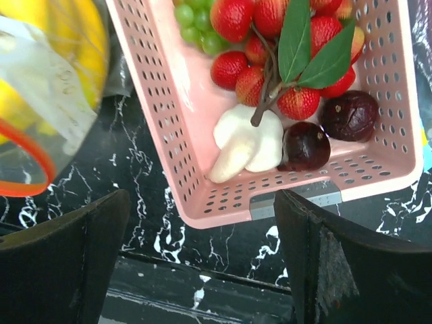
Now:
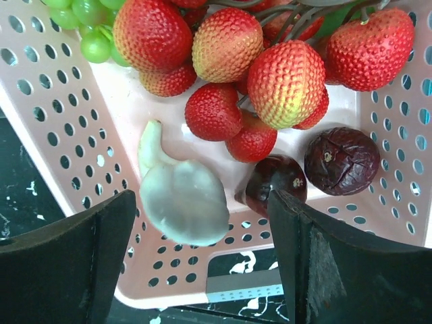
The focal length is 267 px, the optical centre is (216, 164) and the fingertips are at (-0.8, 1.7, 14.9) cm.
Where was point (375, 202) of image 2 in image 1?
[380, 146]
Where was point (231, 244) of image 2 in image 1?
[267, 187]
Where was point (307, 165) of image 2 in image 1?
[324, 119]
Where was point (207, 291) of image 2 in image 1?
[250, 209]
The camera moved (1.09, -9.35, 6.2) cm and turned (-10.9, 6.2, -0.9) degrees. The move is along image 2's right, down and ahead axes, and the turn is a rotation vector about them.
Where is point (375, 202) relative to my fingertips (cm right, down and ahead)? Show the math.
In image 1: (380, 146)
Lens distortion: small
Without the rotation = (380, 146) rotated by (10.9, -6.2, 0.9) degrees = (347, 99)
Disparity in y = 99 - 202 = -103 px
Pixels from centre = 99 - 164 = -65 px
Depth = (focal length * move down - pixels from centre * move ahead) / disparity = (267 * (-9.35) - (-65) * 6.2) / (-103) = (-2496.45 - (-403)) / (-103) = -2093.45 / (-103) = 20.3 cm
Right of the camera ~ 12.2 cm
Down from the camera ~ 3.0 cm
From the fingertips = (right, down, depth) - fingertips = (12.2, 3.0, 20.3) - (-0.8, 1.7, 14.9) = (13.0, 1.3, 5.4) cm
Between the fingers? no
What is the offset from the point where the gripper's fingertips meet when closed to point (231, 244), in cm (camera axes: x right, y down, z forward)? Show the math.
In image 1: (267, 187)
Lens distortion: small
Without the rotation = (267, 187) rotated by (10.9, -6.2, 0.9) degrees = (238, 137)
Disparity in y = 137 - 244 = -107 px
Pixels from centre = 137 - 164 = -27 px
Depth = (focal length * move down - pixels from centre * move ahead) / disparity = (267 * (-9.35) - (-27) * 6.2) / (-107) = (-2496.45 - (-167.4)) / (-107) = -2329.05 / (-107) = 21.8 cm
Right of the camera = (x - centre x) * depth / focal length = (231 - 216) * 21.8 / 267 = 1.2 cm
Down from the camera = (y - centre y) * depth / focal length = (244 - 164) * 21.8 / 267 = 6.5 cm
From the fingertips = (right, down, depth) - fingertips = (1.2, 6.5, 21.8) - (-0.8, 1.7, 14.9) = (2.0, 4.8, 6.9) cm
Between the fingers? no
